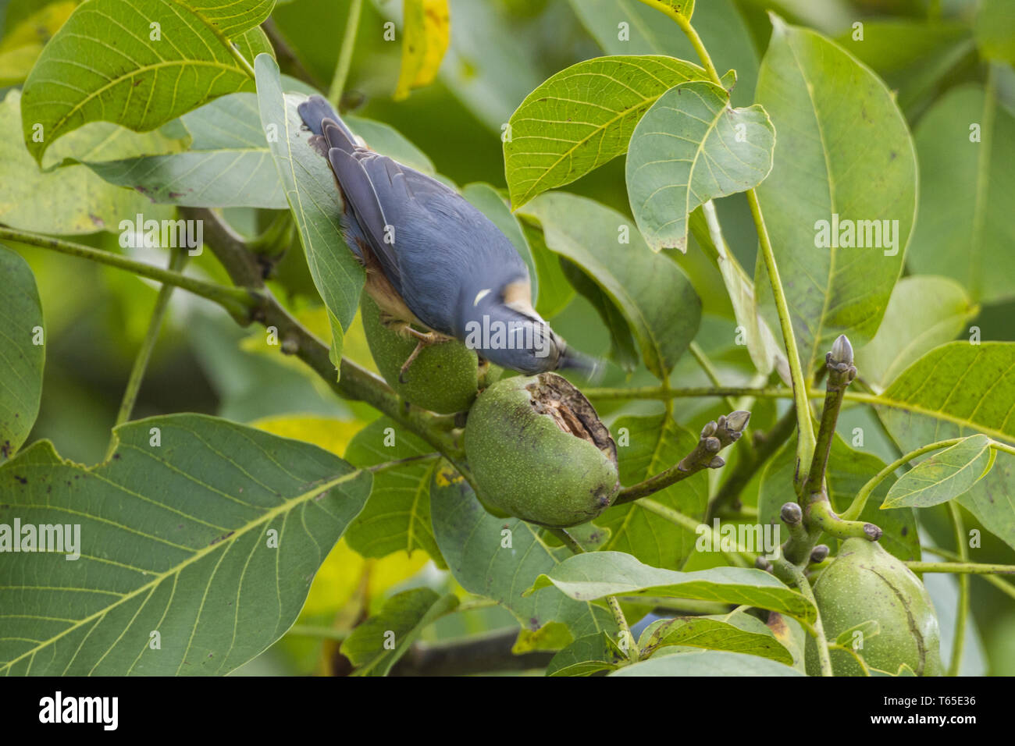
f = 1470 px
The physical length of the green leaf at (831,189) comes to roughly 118 mm.
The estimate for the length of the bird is 135 mm.
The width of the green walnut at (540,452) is 44 mm.
